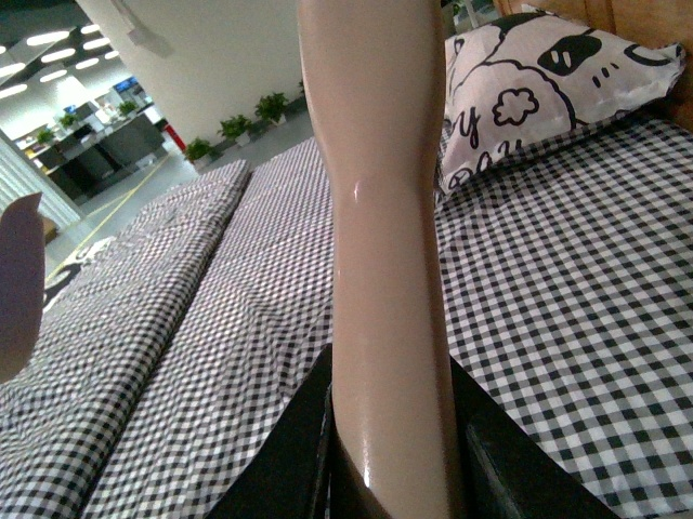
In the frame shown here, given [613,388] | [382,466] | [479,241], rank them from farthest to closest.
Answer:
1. [479,241]
2. [613,388]
3. [382,466]

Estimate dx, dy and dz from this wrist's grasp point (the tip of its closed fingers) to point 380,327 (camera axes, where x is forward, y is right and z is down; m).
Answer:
(-0.018, -0.001, -0.011)

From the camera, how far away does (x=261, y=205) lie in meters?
1.35

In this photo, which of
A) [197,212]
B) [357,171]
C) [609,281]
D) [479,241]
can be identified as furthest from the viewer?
[197,212]

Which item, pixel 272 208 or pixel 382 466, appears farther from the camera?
pixel 272 208

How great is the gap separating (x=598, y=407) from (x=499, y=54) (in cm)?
61.8

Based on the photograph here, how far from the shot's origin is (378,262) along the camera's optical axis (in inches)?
3.46

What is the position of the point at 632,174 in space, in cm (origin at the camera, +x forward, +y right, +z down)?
(61.7, 41.5, -13.0)

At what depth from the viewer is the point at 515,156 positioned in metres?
0.75

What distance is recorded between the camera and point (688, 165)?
0.58m

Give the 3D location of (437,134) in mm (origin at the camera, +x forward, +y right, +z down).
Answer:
(105, 22, -32)

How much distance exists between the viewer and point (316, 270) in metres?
0.88

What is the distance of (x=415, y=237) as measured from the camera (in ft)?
0.30

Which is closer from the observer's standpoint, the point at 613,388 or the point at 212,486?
the point at 613,388

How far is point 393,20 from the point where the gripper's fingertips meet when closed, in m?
0.08

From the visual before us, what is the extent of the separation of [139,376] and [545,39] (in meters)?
0.96

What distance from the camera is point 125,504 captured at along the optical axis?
61.7cm

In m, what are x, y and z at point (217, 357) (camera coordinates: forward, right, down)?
(0.802, -0.240, 0.173)

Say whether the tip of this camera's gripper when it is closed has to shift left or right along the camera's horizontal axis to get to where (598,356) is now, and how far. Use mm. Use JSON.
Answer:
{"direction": "right", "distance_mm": 253}

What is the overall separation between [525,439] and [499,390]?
1.435 feet

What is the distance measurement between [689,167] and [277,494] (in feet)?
2.36

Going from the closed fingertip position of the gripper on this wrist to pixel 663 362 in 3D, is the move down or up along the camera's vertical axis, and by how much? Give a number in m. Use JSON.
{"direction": "down", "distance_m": 0.070}

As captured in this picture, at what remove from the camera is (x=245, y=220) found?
1328mm

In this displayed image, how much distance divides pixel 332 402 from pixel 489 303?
0.52m

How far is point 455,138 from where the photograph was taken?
29.45 inches

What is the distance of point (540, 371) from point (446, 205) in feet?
1.35

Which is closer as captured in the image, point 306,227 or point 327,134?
point 327,134
